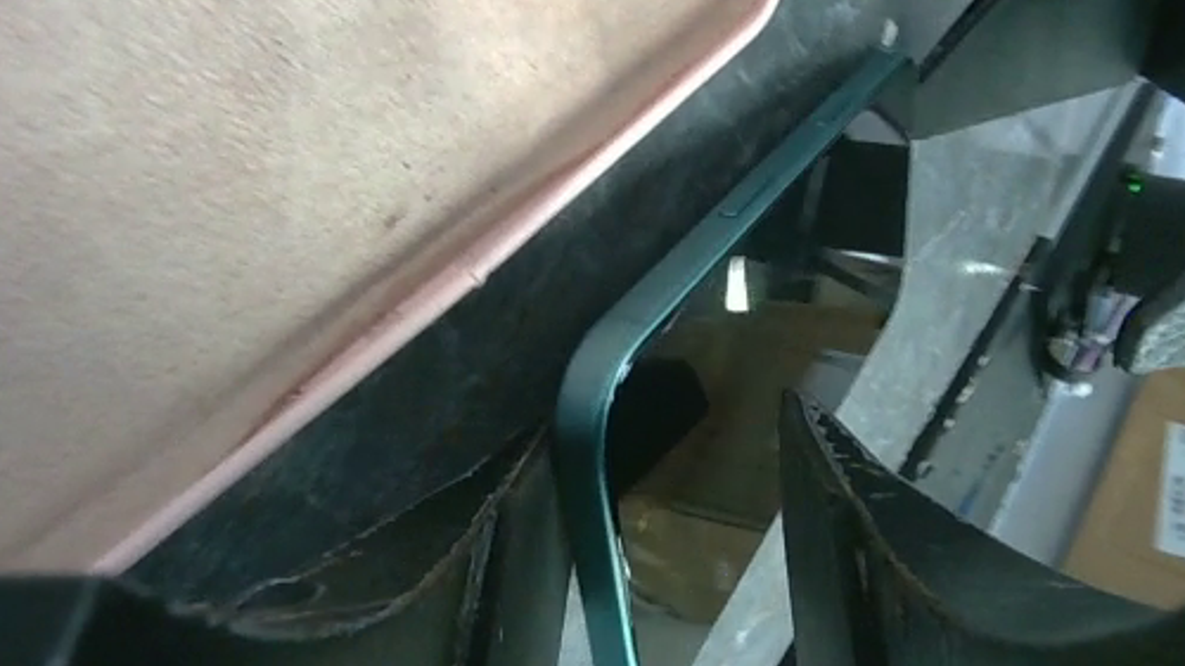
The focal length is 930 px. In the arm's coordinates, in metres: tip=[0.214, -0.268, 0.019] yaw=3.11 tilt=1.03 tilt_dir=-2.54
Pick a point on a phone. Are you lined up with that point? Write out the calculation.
Phone: at (761, 304)
Spot straight below the gripper: (598, 386)
Error right in the image ≈ 0.026 m
Error up in the image ≈ 0.011 m
Image right, in the arm's axes = (cos(yaw), sin(yaw)) = (cos(3.11), sin(3.11)) = (-1.000, 0.032)
Image up, in the arm's axes = (-sin(yaw), cos(yaw)) = (-0.032, -1.000)
Move = error right * image right + error up * image up = 0.026 * (-1.000, 0.032) + 0.011 * (-0.032, -1.000) = (-0.026, -0.010) m
New position = tip + move = (0.214, -0.268) + (-0.026, -0.010) = (0.188, -0.278) m
Length of the move = sqrt((-0.026)^2 + (-0.010)^2) = 0.028 m
Lined up (within 0.02 m)? 0.028 >= 0.02, so no
